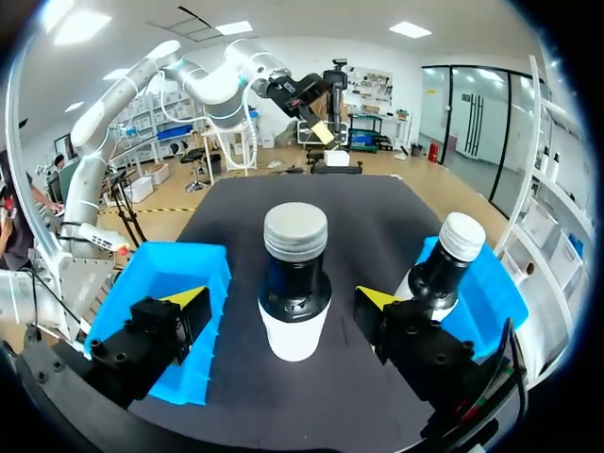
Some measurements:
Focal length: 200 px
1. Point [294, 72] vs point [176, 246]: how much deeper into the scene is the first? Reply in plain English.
Measured from the camera, point [294, 72] sits behind point [176, 246] by 2994 mm.
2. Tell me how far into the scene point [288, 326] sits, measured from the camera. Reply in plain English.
The range from the camera to point [288, 326] is 141 mm.
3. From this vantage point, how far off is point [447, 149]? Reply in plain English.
Point [447, 149] appears at a camera distance of 3036 mm.
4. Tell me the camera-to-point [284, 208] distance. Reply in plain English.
Point [284, 208] is at a depth of 130 mm.
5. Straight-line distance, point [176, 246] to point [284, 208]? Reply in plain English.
The segment joining point [176, 246] and point [284, 208] has a length of 240 mm.
